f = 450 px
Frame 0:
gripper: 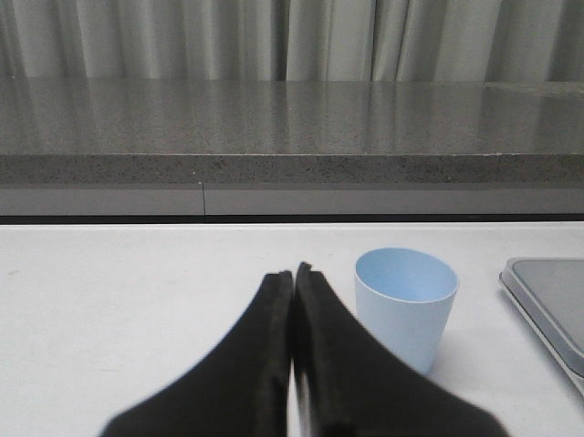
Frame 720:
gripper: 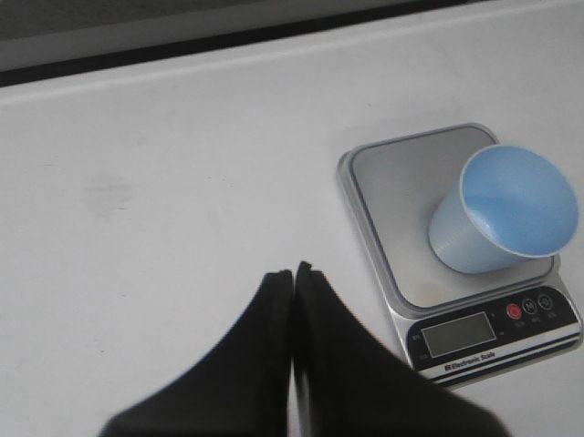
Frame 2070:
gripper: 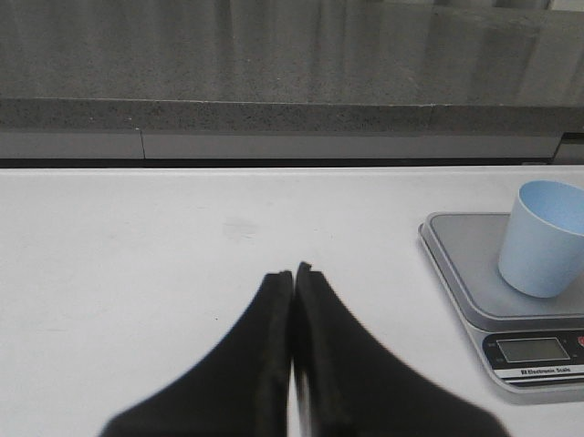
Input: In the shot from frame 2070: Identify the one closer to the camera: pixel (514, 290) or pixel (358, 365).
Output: Pixel (358, 365)
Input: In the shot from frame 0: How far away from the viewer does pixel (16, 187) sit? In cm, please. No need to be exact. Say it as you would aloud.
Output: Fifty-three centimetres
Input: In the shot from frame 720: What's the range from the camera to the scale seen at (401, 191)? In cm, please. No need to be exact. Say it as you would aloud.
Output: Thirty-five centimetres
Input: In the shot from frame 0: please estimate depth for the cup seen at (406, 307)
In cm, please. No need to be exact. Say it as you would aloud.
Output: Thirty-one centimetres
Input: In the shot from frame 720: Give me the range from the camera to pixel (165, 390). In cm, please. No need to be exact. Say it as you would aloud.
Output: Six centimetres
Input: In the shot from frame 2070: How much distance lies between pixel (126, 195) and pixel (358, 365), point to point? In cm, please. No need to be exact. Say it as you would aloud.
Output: Forty-nine centimetres
